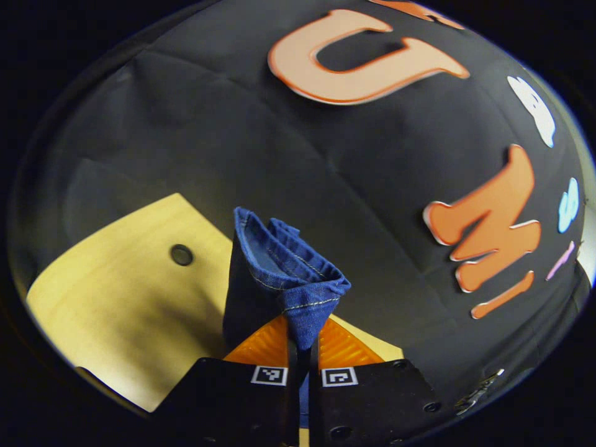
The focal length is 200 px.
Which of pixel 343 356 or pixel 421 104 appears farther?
pixel 421 104

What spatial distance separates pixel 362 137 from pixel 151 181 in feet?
1.76

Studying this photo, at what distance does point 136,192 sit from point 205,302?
16.53 inches

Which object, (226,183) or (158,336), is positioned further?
(226,183)

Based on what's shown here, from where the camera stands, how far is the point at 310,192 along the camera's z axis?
38.0 centimetres

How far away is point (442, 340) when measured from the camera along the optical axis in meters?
0.50

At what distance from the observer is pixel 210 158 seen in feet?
1.31

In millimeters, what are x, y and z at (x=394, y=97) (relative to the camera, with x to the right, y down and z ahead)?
(159, -243, 240)

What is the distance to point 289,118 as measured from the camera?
0.32 metres

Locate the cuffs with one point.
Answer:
(287, 279)

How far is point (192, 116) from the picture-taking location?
0.34 metres

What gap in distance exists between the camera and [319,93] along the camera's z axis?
0.887 ft

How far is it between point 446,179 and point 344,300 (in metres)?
0.44

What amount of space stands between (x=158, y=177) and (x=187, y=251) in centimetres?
25.2

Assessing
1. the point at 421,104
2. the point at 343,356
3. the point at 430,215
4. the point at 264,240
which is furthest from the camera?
the point at 430,215

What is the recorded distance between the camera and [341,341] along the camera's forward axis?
0.09 metres

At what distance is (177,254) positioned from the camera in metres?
0.37

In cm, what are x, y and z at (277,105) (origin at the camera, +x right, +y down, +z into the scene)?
(-3.9, -24.8, 30.8)
